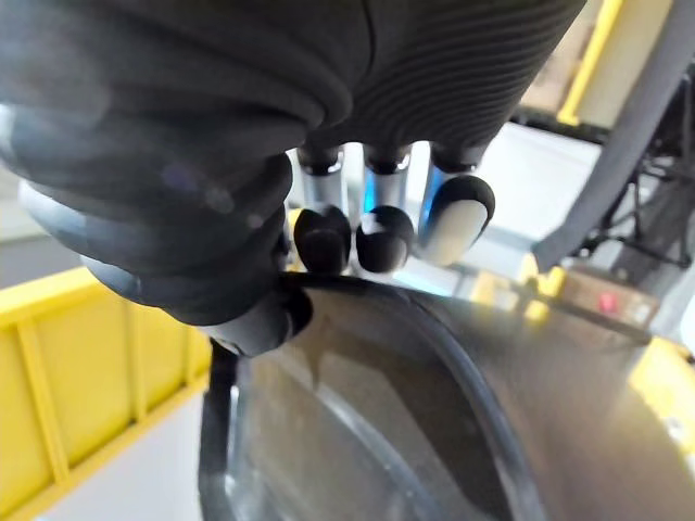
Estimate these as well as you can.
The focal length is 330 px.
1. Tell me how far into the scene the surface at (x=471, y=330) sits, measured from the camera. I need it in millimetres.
The surface at (x=471, y=330) sits about 90 millimetres away.
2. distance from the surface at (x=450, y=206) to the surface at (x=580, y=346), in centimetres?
Looks like 6.6 centimetres.
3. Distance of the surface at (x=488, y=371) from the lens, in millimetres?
I'd estimate 84 millimetres.
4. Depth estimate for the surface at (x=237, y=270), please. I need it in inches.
I'd estimate 2.8 inches.
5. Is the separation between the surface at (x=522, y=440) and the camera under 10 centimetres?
yes
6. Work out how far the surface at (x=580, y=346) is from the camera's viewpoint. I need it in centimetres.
Roughly 11.2 centimetres.
